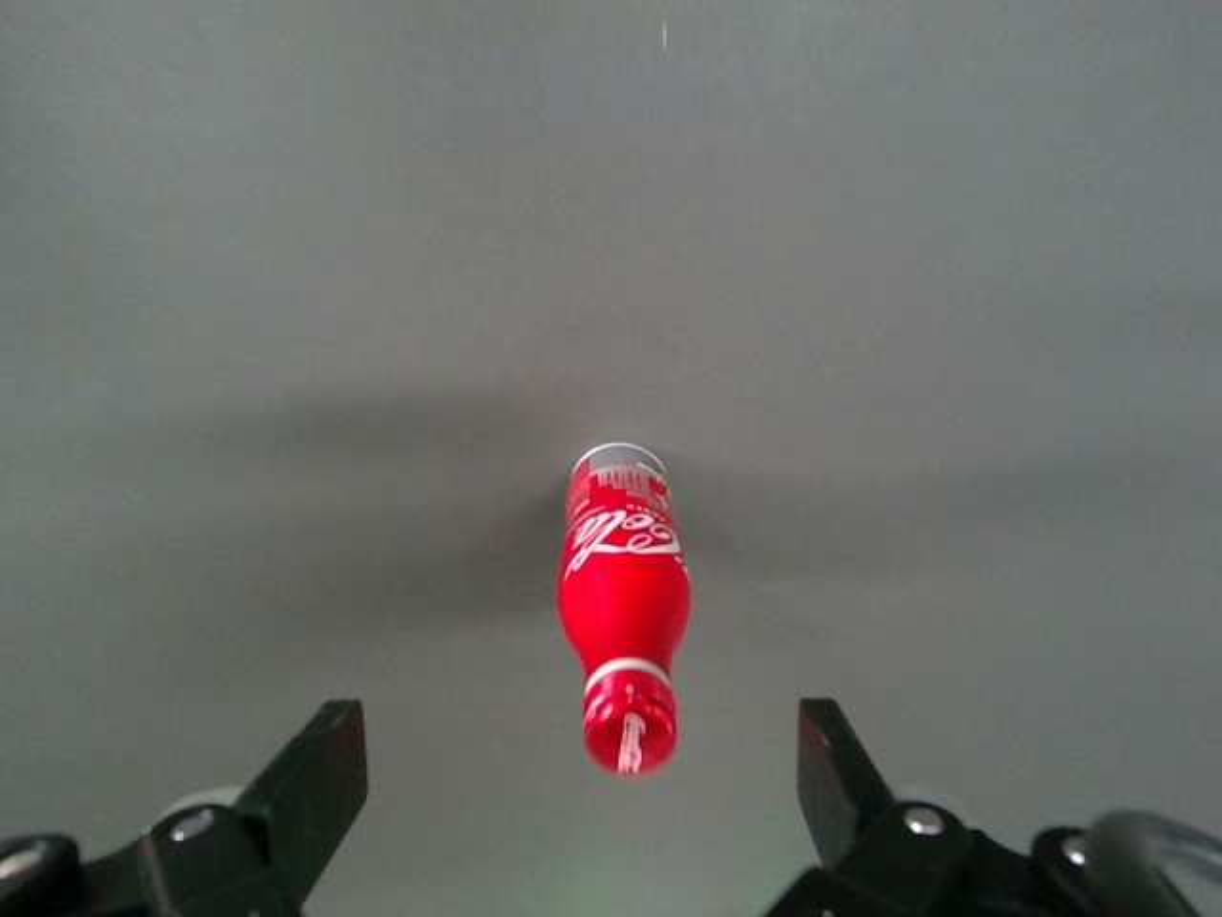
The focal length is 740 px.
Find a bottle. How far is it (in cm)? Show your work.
Location: (621, 591)
Edges: (560, 610), (688, 610)
Apparent span = 688 - 560 = 128 px
True span ≈ 4.3 cm
Depth = focal length * true span / apparent span = 740 * 4.3 / 128 = 24.9 cm
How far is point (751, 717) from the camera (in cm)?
43.1
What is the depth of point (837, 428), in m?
0.37
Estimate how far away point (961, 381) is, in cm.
36.6
